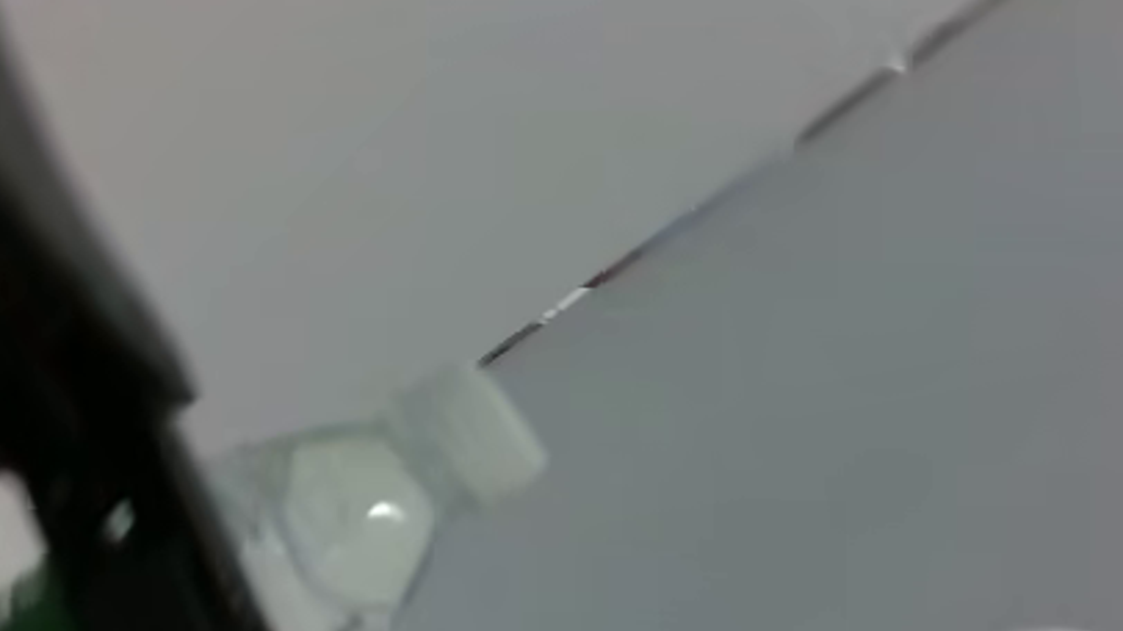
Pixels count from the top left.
<question>Give me the width of the bottle cap near 457,413, please. Report lengths in centimeters.</question>
<answer>1.9 centimetres</answer>
<question>how big is the bottle cap near 457,413 lengthwise
(a) 12.7 centimetres
(b) 3.0 centimetres
(c) 6.2 centimetres
(d) 1.5 centimetres</question>
<answer>b</answer>
<question>From this vantage point, how far off is the bottle cap near 457,413?
(a) 19.6 centimetres
(b) 35.2 centimetres</question>
<answer>b</answer>
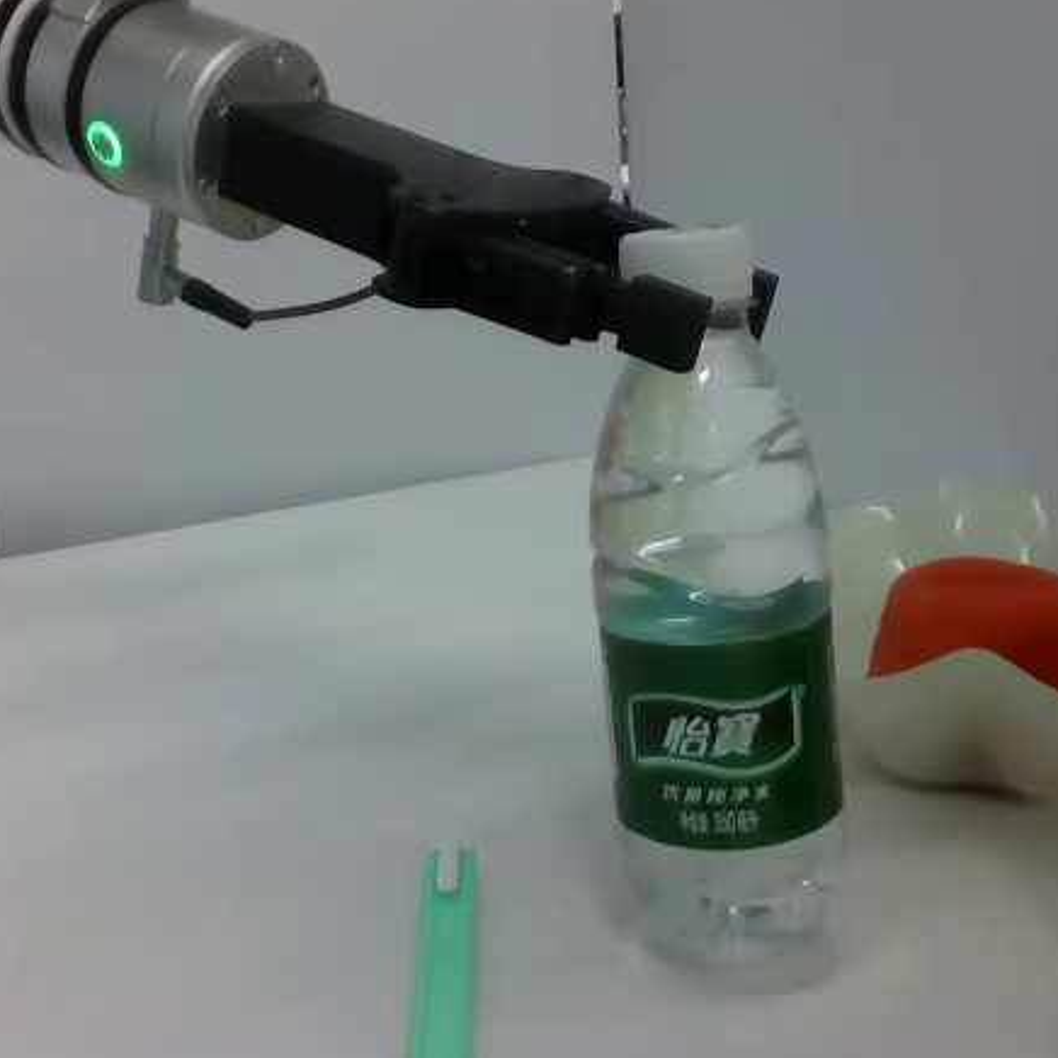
<question>Give me the width of the bottle, please.
(a) 3.1 centimetres
(b) 5.5 centimetres
(c) 17.5 centimetres
(d) 9.8 centimetres</question>
<answer>b</answer>
<question>how big is the bottle lengthwise
(a) 19.4 centimetres
(b) 28.8 centimetres</question>
<answer>a</answer>
<question>From this vantage point, how far off is the bottle?
(a) 19.6 centimetres
(b) 11.4 centimetres
(c) 33.7 centimetres
(d) 58.1 centimetres</question>
<answer>c</answer>
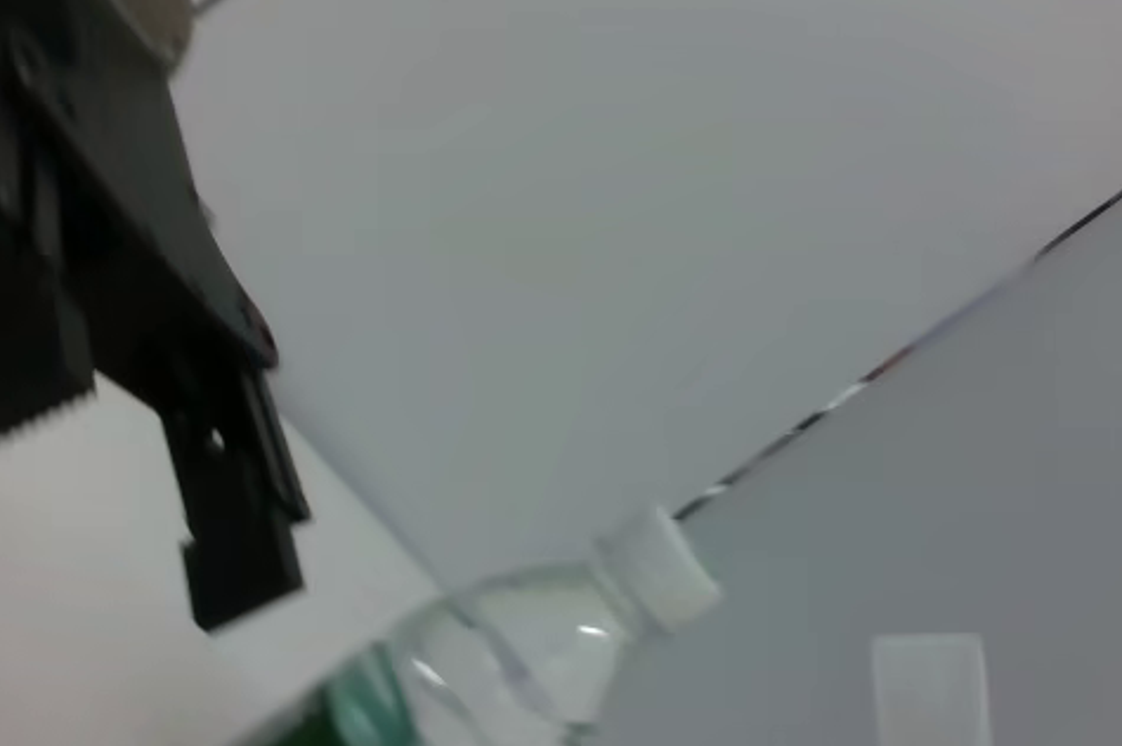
<question>From this vantage point, how far off is the bottle cap near 646,551?
(a) 291.1 centimetres
(b) 36.7 centimetres
(c) 73.2 centimetres
(d) 146.0 centimetres</question>
<answer>b</answer>
